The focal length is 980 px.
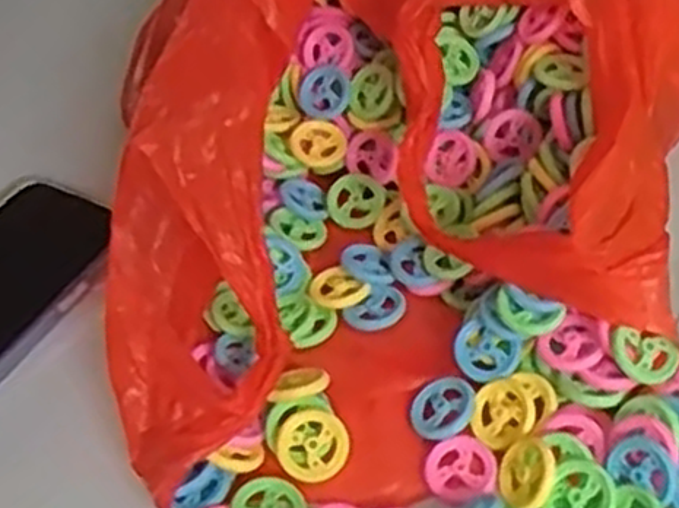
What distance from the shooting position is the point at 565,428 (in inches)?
15.57

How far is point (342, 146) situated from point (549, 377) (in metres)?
0.175

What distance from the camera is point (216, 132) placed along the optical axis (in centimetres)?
42.8

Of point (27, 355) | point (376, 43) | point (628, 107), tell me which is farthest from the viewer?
point (376, 43)

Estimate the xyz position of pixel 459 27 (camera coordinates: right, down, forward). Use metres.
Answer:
(0.063, -0.120, 0.511)

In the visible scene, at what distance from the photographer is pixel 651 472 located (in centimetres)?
36.9

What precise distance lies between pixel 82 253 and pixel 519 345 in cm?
23.3

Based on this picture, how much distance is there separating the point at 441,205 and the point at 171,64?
144 millimetres

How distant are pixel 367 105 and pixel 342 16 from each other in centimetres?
6.1

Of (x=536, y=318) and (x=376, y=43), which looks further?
(x=376, y=43)

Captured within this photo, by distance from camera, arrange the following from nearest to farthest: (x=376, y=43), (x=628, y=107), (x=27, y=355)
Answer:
(x=628, y=107) → (x=27, y=355) → (x=376, y=43)

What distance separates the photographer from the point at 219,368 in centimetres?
44.1

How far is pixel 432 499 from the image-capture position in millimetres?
395

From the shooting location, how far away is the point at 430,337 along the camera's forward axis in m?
0.444

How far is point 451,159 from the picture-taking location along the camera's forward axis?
491 mm

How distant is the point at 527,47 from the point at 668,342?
0.555ft

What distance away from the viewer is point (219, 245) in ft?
1.355

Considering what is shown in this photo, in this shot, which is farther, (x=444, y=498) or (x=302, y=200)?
(x=302, y=200)

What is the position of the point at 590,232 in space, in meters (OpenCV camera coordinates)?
(0.100, -0.008, 0.381)

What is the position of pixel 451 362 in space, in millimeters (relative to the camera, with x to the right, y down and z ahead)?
(50, 48, 430)

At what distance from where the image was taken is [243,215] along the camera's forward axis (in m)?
0.419

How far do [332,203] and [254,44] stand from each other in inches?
3.80
